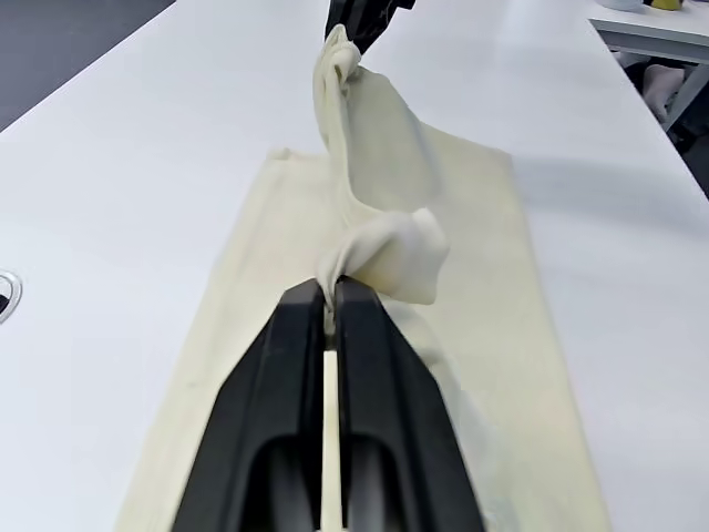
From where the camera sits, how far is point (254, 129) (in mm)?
387

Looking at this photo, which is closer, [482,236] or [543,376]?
[543,376]

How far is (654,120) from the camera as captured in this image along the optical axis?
1.336 ft

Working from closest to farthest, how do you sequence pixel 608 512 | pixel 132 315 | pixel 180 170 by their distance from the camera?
pixel 608 512 → pixel 132 315 → pixel 180 170

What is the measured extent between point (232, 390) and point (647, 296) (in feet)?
1.014

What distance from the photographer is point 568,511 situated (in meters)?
0.169

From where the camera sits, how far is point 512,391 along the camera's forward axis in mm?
197

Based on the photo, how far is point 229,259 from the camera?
271 millimetres

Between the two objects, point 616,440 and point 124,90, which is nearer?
point 616,440

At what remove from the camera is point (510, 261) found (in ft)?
0.886

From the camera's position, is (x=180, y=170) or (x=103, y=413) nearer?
(x=103, y=413)

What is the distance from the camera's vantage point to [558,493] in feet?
0.563

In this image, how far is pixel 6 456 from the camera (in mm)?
184

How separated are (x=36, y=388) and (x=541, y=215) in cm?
40.1

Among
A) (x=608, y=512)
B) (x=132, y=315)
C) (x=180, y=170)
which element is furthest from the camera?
(x=180, y=170)

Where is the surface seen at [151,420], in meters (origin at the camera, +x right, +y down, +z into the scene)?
(-0.120, 0.082, 0.198)

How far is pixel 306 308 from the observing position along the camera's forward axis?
76 mm

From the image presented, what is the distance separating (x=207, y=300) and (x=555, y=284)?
0.862 ft

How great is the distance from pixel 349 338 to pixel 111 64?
0.630m

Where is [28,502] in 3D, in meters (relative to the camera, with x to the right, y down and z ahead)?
(-0.172, 0.117, 0.172)

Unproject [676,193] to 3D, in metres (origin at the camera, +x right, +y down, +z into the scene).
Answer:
(0.315, -0.087, 0.326)

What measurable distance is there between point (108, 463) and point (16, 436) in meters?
0.063

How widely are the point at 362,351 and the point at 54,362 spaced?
0.830 ft
